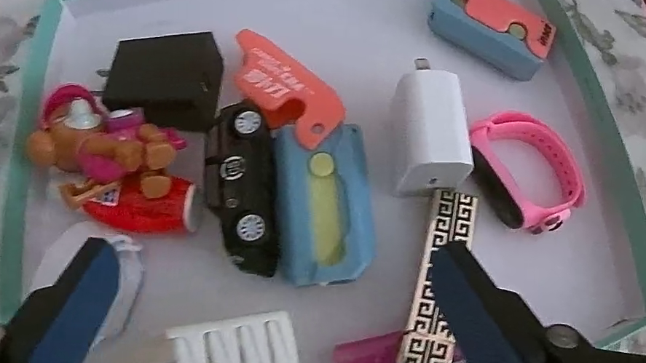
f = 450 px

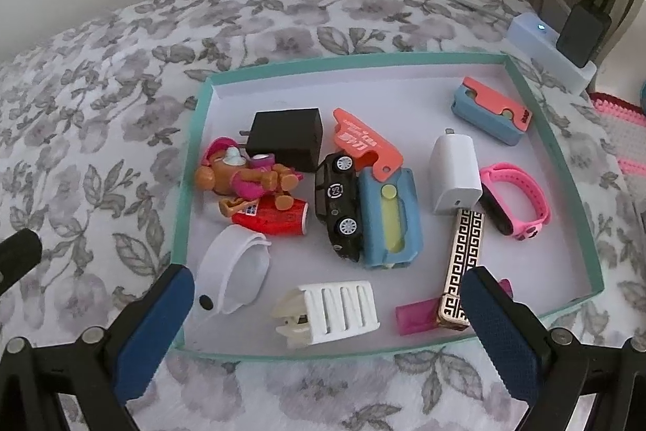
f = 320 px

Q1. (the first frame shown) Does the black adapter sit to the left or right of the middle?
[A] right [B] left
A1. B

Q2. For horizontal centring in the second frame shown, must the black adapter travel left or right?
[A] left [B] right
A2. A

